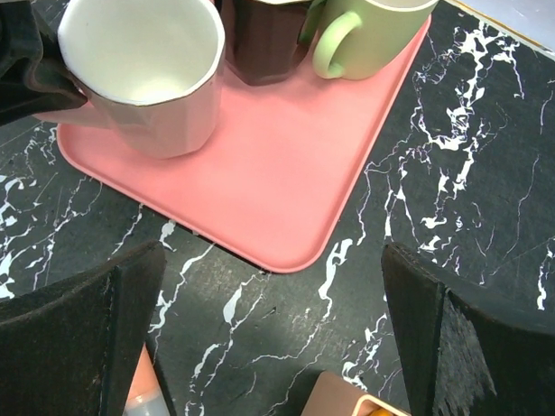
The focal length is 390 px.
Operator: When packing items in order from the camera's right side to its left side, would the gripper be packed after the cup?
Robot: No.
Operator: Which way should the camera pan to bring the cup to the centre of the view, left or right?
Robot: Left.
